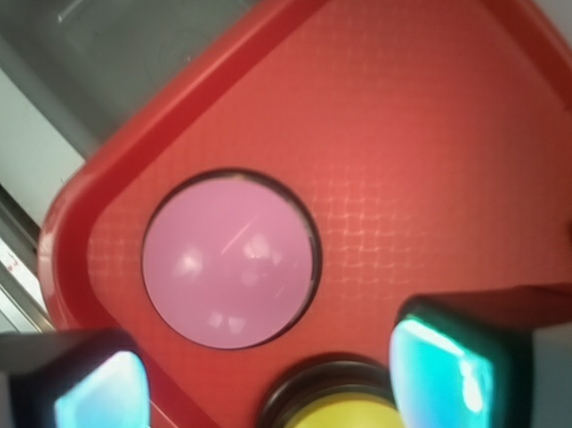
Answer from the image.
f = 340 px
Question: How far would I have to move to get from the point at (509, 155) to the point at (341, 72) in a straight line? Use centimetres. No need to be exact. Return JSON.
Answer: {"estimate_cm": 10}

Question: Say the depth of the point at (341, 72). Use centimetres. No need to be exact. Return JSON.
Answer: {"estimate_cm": 17}

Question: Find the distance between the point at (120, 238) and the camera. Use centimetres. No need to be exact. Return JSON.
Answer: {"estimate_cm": 16}

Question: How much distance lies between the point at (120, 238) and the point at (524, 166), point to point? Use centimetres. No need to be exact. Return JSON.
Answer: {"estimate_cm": 22}

